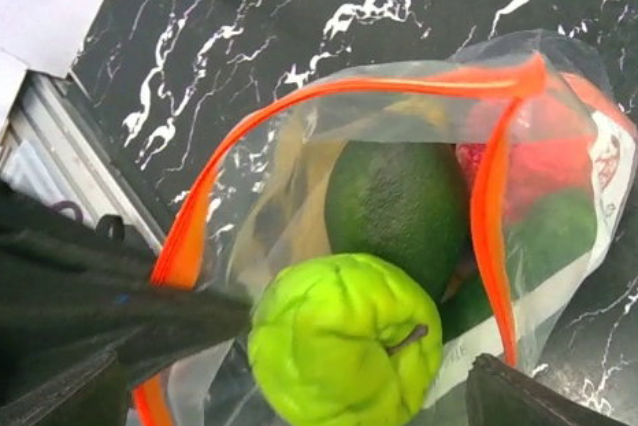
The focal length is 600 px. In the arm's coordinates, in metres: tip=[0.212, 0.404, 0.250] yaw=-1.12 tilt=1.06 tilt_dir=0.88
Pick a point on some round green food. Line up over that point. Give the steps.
Round green food: at (344, 343)
Spot straight below the gripper: (394, 350)
Offset right in the image ≈ -0.011 m
Offset up in the image ≈ 0.003 m
Image right, in the arm's axes = (cos(yaw), sin(yaw)) = (cos(-1.12), sin(-1.12)) = (0.436, -0.900)
Image up, in the arm's axes = (-sin(yaw), cos(yaw)) = (0.900, 0.436)
Move = offset right × image right + offset up × image up = -0.011 × (0.436, -0.900) + 0.003 × (0.900, 0.436) = (-0.002, 0.011) m
Target = tip + move = (0.212, 0.404) + (-0.002, 0.011) = (0.210, 0.415) m
Distance to move = √((-0.002)² + 0.011²) = 0.011 m
Lined up before moving (within 0.02 m)? 0.011 < 0.02, so yes
